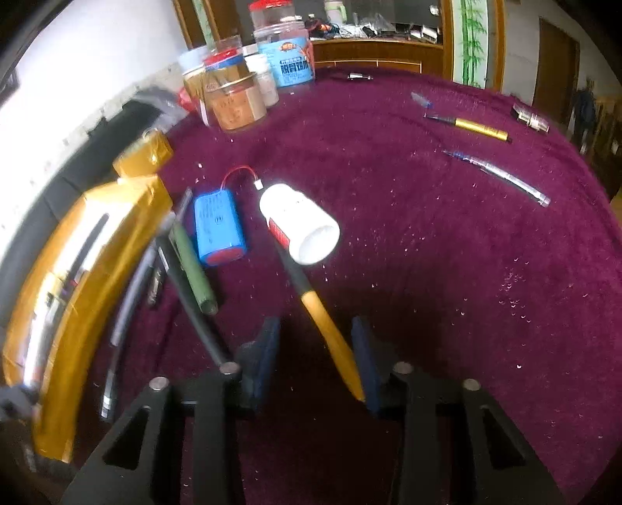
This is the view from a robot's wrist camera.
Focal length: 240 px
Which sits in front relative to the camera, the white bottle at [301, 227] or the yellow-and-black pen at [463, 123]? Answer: the white bottle
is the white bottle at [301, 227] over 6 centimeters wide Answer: no
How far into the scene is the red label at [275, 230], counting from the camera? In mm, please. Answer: around 147 millimeters
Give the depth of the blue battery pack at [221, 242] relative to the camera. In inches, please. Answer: around 6.1 inches
